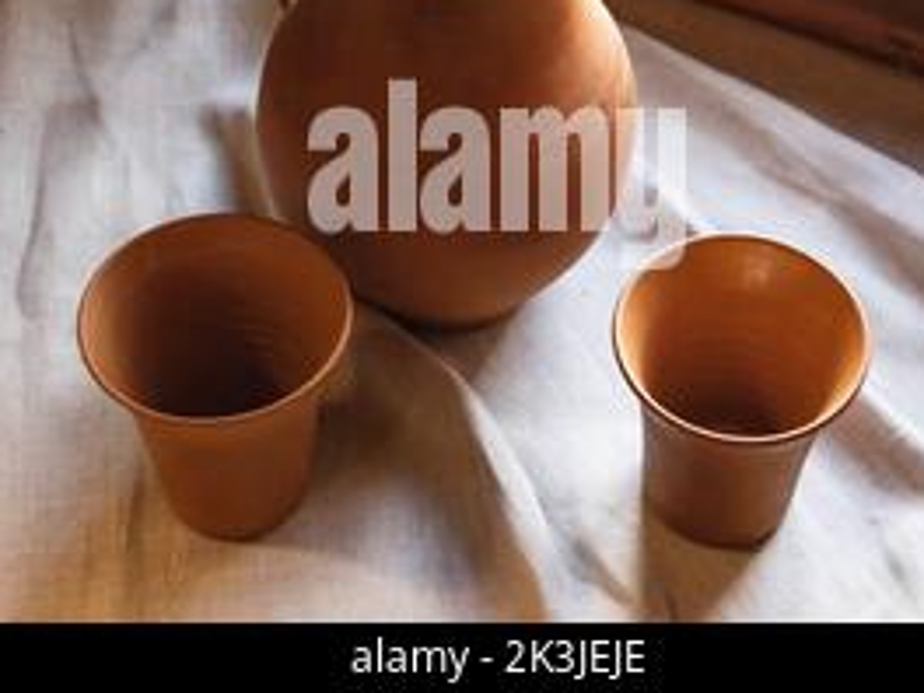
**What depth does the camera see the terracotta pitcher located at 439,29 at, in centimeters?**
Maybe 78.2 cm.

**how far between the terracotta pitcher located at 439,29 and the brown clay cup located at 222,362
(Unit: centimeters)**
approx 15.3 cm

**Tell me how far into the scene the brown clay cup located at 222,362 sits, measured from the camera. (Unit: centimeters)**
The brown clay cup located at 222,362 sits about 85.3 cm away.

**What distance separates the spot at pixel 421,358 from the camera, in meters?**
0.869 m.

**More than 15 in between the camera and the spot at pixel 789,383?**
yes

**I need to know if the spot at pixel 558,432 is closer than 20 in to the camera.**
no

